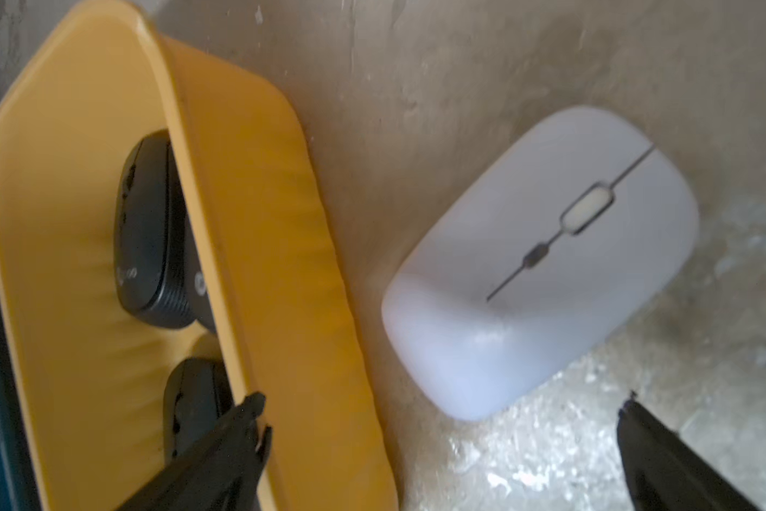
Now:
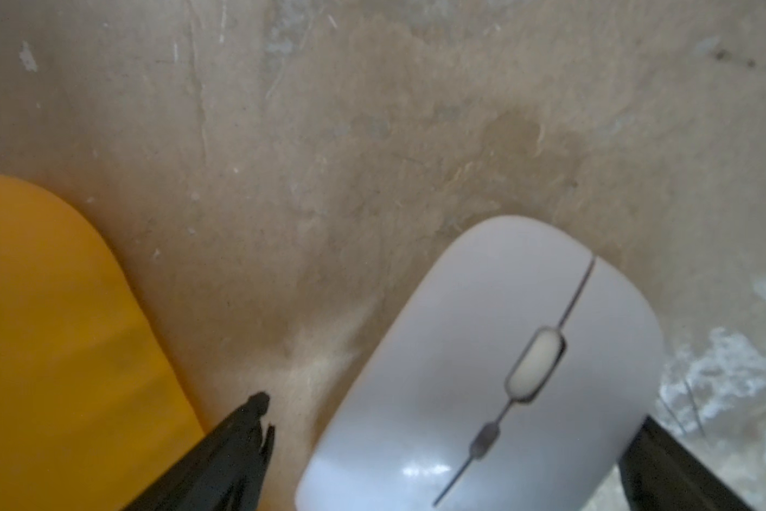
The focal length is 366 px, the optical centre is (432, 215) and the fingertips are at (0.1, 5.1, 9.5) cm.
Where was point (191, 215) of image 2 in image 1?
[337, 111]
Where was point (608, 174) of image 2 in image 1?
[635, 60]
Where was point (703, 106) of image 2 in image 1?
[715, 1]
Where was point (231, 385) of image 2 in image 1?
[348, 235]
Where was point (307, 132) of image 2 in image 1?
[417, 47]
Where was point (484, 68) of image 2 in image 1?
out of view
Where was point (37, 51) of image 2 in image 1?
[264, 11]
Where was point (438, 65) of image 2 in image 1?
out of view
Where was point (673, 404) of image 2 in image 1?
[691, 258]
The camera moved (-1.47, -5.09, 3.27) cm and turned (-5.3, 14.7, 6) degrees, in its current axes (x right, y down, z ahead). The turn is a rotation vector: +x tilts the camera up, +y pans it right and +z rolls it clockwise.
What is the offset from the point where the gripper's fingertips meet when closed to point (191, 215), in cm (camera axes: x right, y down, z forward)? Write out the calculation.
In image 1: (337, 111)
Lens distortion: small, but non-square pixels can throw off triangulation
Estimated depth ≈ 10.9 cm
Right of the camera = (x − centre x) × depth ÷ focal length = (191 − 432) × 10.9 ÷ 366 = -7.2 cm
Down from the camera = (y − centre y) × depth ÷ focal length = (215 − 215) × 10.9 ÷ 366 = 0.0 cm
Offset = (right, down, depth) − fingertips = (-7.2, 0.0, 10.9) − (0.1, 5.1, 9.5) = (-7.3, -5.1, 1.4) cm
If I closed now, would that point be between the fingertips? no
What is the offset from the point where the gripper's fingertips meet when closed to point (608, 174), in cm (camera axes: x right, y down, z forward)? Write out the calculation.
In image 1: (635, 60)
Lens distortion: small
With the camera's turn undone = (635, 60) rotated by (5.3, -14.7, -6) degrees = (514, 21)
Shift in y = 21 − 174 = -153 px
Pixels from centre = 21 − 215 = -194 px
Depth = (focal length × move down − pixels from centre × move ahead) ÷ shift = (366 × (-5.09) − (-194) × 3.27) ÷ (-153) = (-1862.94 − (-634.38)) ÷ (-153) = -1228.56 ÷ (-153) = 8.0 cm
Right of the camera = (x − centre x) × depth ÷ focal length = (608 − 432) × 8.0 ÷ 366 = 3.8 cm
Down from the camera = (y − centre y) × depth ÷ focal length = (174 − 215) × 8.0 ÷ 366 = -0.9 cm
Offset = (right, down, depth) − fingertips = (3.8, -0.9, 8.0) − (0.1, 5.1, 9.5) = (3.7, -6.0, -1.5) cm
If I closed now, would that point be between the fingertips? no
